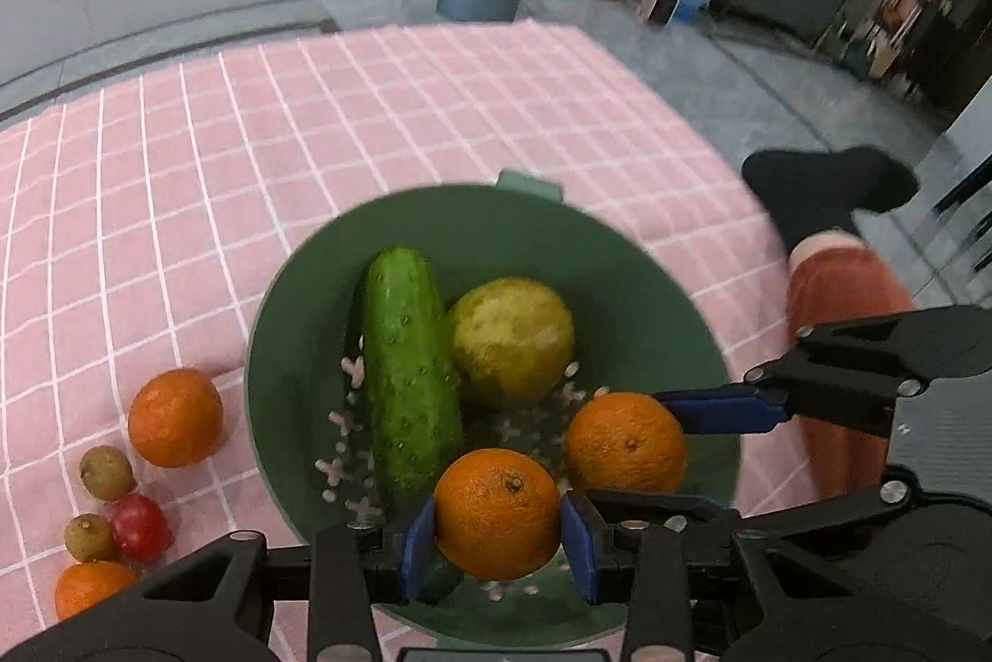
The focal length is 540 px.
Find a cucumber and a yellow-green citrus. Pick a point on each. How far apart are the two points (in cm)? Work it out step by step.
Cucumber: pixel (408, 385), depth ≈ 20.3 cm
Yellow-green citrus: pixel (512, 342), depth ≈ 22.7 cm
Difference across the image ≈ 4.4 cm
Depth difference = 22.7 − 20.3 = 2.4 cm
Straight-line distance = √(difference across the image² + depth difference²) = √(4.4² + 2.4²) = 5.0 cm
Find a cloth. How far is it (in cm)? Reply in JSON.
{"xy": [215, 135], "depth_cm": 32.7}
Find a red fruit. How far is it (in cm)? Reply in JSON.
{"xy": [141, 526], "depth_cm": 18.2}
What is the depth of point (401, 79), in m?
0.409
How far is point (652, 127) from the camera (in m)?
0.470
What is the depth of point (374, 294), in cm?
21.8
